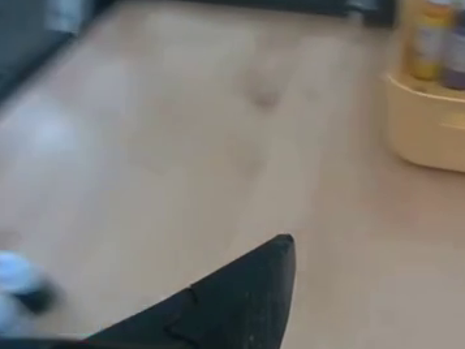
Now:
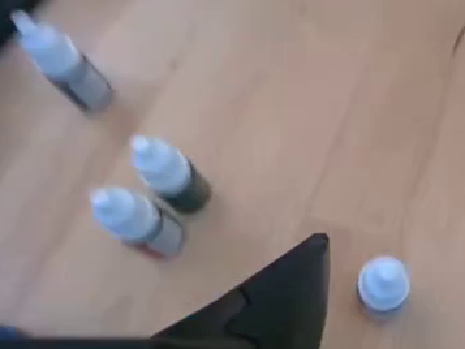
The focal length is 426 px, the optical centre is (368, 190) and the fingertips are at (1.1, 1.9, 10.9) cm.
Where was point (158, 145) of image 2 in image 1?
[14, 257]
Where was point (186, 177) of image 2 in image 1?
[38, 280]
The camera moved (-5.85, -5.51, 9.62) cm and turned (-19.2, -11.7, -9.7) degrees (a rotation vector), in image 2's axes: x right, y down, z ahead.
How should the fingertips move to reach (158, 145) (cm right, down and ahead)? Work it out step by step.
In image 1: (14, 257)
Lens distortion: small
Without the rotation = (14, 257) rotated by (19.2, 11.7, 9.7) degrees = (141, 66)
Shift in y = 66 - 145 = -79 px
Pixels from centre = 66 - 190 = -124 px
Depth = (focal length * move down - pixels from centre * move ahead) / shift = (426 * (-5.51) - (-124) * 9.62) / (-79) = (-2347.26 - (-1192.88)) / (-79) = -1154.38 / (-79) = 14.6 cm
Right of the camera = (x - centre x) * depth / focal length = (158 - 368) * 14.6 / 426 = -7.2 cm
Down from the camera = (y - centre y) * depth / focal length = (145 - 190) * 14.6 / 426 = -1.5 cm
From the fingertips = (right, down, depth) - fingertips = (-7.2, -1.5, 14.6) - (1.1, 1.9, 10.9) = (-8.3, -3.4, 3.7) cm
Would the fingertips close on that exact spot? no
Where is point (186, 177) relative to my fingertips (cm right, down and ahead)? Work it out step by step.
In image 1: (38, 280)
Lens distortion: small
Without the rotation = (38, 280) rotated by (19.2, 11.7, 9.7) degrees = (161, 90)
Shift in y = 90 - 177 = -87 px
Pixels from centre = 90 - 190 = -100 px
Depth = (focal length * move down - pixels from centre * move ahead) / shift = (426 * (-5.51) - (-100) * 9.62) / (-87) = (-2347.26 - (-962)) / (-87) = -1385.26 / (-87) = 15.9 cm
Right of the camera = (x - centre x) * depth / focal length = (186 - 368) * 15.9 / 426 = -6.8 cm
Down from the camera = (y - centre y) * depth / focal length = (177 - 190) * 15.9 / 426 = -0.5 cm
From the fingertips = (right, down, depth) - fingertips = (-6.8, -0.5, 15.9) - (1.1, 1.9, 10.9) = (-7.9, -2.4, 5.0) cm
Would the fingertips close on that exact spot? no
